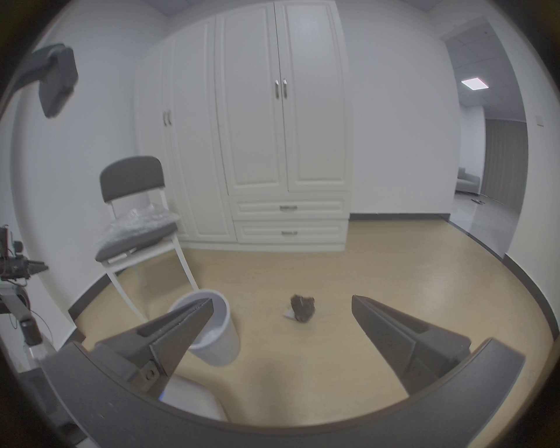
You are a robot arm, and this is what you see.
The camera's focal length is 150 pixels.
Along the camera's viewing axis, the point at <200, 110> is 74.5 cm out.
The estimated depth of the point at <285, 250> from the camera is 111.6 cm.
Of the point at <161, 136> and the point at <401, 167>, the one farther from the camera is the point at <401, 167>.
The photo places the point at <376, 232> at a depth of 127.7 cm.
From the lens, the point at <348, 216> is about 93.6 cm away.
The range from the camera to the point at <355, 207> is 148.1 cm.
